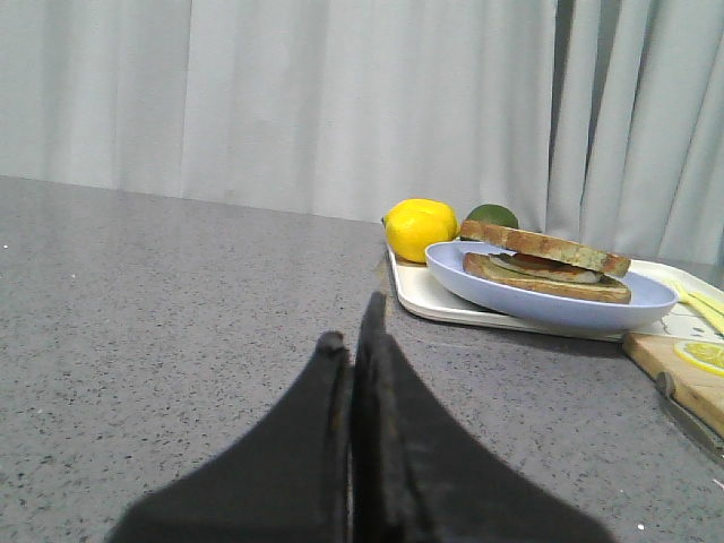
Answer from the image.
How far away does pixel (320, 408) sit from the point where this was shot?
roughly 8.1 centimeters
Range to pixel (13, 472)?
roughly 23.7 centimeters
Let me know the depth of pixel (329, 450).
roughly 7.1 centimeters
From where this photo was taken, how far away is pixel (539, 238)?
roughly 48.2 centimeters
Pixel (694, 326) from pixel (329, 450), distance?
roughly 57.1 centimeters
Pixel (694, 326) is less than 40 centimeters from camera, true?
no
